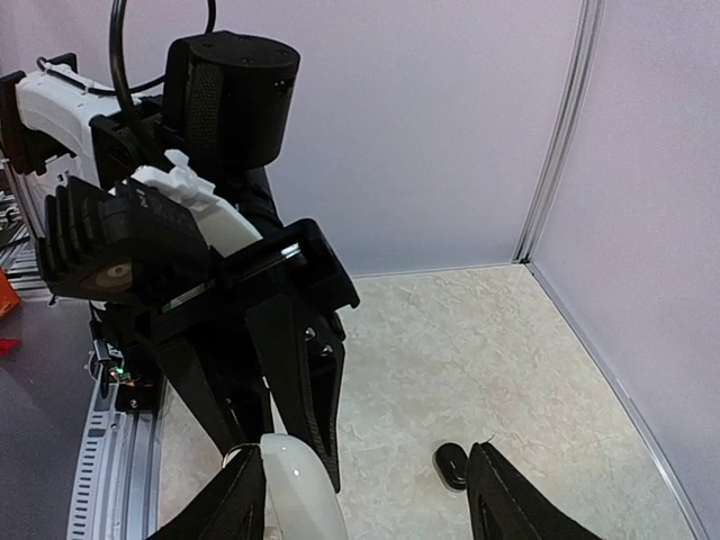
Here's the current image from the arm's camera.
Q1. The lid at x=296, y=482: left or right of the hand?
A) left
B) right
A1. A

